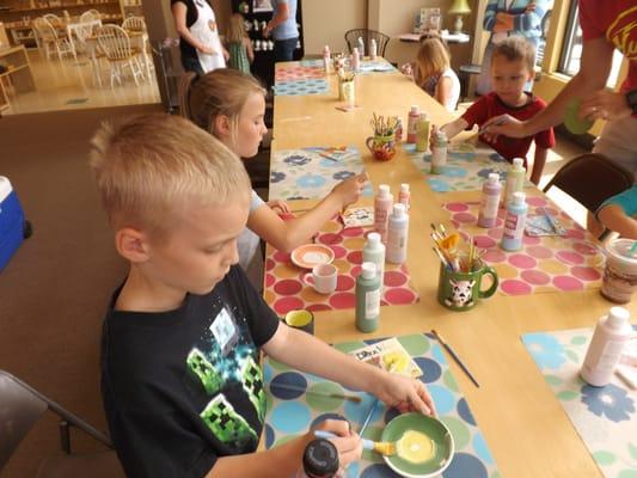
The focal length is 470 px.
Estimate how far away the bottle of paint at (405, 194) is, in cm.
138.5
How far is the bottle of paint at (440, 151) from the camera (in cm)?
172.3
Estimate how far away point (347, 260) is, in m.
1.178
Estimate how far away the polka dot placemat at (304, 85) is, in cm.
309.8
